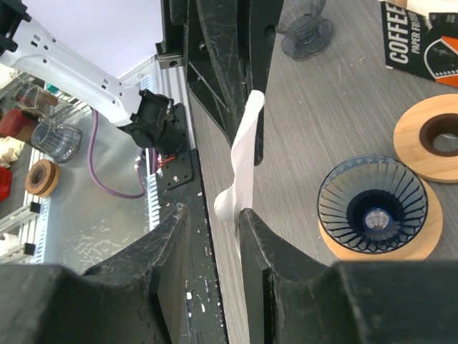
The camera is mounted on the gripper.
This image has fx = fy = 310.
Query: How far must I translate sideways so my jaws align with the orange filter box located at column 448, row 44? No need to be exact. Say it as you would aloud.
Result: Right by twenty-eight centimetres.
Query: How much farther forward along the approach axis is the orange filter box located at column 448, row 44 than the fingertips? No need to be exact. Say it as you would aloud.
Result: Twenty-eight centimetres.
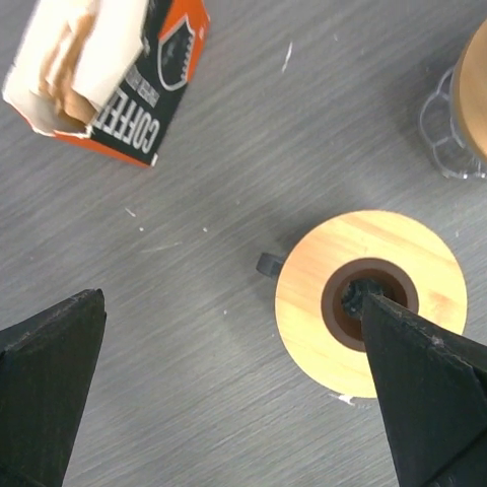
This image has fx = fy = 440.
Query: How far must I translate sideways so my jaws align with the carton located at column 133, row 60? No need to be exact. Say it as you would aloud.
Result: Left by six centimetres.
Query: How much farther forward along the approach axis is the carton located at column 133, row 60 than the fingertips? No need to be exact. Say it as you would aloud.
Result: Sixteen centimetres.
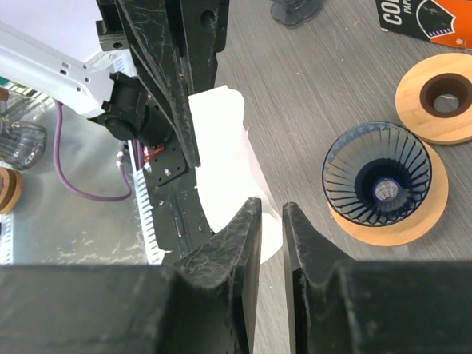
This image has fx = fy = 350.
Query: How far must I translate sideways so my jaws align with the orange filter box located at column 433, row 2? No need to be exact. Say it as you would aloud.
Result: Right by nineteen centimetres.
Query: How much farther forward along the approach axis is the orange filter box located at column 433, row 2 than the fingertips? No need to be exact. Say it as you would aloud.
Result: Thirty-three centimetres.
